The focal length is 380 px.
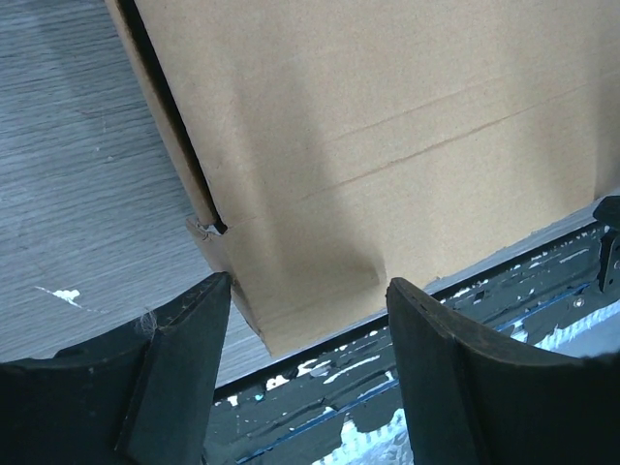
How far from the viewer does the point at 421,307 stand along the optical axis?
10.5cm

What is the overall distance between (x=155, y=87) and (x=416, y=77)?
3.72 inches

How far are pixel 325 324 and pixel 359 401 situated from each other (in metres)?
0.190

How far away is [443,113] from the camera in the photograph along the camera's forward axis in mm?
151

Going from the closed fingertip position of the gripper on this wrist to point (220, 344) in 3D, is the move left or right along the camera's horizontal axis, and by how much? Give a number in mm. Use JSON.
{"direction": "left", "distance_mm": 30}

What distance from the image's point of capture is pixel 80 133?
0.569 feet

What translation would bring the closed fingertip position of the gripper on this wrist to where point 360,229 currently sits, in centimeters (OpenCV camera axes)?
(2.2, -1.9, 0.0)

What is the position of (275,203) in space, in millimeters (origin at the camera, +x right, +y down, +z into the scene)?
(-13, -11, 136)

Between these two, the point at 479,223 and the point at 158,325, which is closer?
the point at 158,325

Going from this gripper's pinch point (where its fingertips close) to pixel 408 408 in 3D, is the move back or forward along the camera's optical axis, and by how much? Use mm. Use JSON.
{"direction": "back", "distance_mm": 34}

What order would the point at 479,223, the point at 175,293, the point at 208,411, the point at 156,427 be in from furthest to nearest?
1. the point at 175,293
2. the point at 479,223
3. the point at 208,411
4. the point at 156,427

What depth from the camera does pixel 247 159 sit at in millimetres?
130

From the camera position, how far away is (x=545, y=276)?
1.173 ft

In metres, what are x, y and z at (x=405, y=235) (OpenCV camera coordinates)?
(0.039, 0.001, 0.158)

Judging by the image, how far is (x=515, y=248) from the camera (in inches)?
12.84

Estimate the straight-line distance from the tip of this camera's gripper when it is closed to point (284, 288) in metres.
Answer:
0.010

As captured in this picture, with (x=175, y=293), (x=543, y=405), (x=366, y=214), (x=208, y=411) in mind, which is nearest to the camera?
(x=543, y=405)

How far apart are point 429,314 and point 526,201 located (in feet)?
0.364

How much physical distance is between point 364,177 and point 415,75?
0.143 ft

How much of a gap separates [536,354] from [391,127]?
0.098m

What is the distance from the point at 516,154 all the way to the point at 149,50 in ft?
0.506

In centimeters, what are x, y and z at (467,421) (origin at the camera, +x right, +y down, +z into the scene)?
(3.0, 3.6, 7.1)

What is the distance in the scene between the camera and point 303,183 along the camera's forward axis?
5.43 inches

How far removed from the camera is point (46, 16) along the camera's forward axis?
0.155 metres

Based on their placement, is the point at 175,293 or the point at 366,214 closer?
the point at 366,214

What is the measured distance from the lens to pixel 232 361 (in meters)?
0.251

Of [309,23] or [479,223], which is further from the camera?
[479,223]
